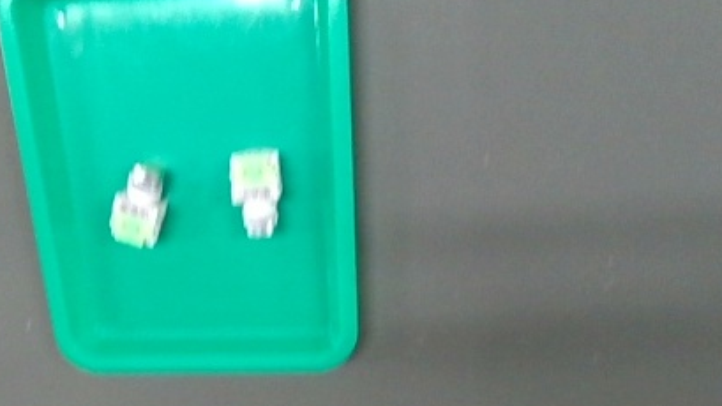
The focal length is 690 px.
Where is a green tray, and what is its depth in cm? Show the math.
Location: (172, 57)
Opposite edges: (23, 164), (352, 152)
Apparent span = √((352 - 23)² + (164 - 152)²) = 329 px
True span ≈ 26.4 cm
Distance from the camera = focal length × true span / apparent span = 690 × 26.4 / 329 = 55.4 cm
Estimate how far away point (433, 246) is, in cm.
56.4
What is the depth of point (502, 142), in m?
0.531
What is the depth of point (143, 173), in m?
0.546
